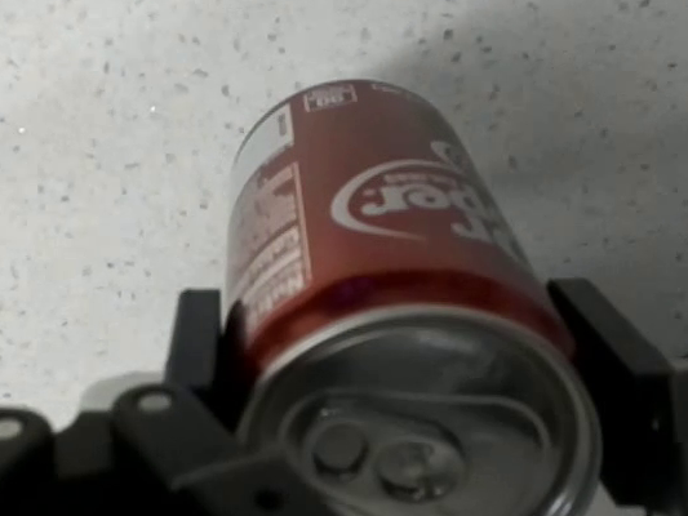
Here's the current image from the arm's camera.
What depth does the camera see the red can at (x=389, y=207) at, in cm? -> ~15.7 centimetres
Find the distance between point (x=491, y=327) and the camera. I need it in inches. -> ~5.5 inches
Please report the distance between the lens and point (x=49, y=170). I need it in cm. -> ~26.9 centimetres
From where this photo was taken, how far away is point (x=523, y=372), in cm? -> ~14.3 centimetres
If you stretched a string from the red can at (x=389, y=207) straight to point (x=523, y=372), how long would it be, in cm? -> ~3.4 centimetres
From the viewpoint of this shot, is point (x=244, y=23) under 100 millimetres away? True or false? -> false
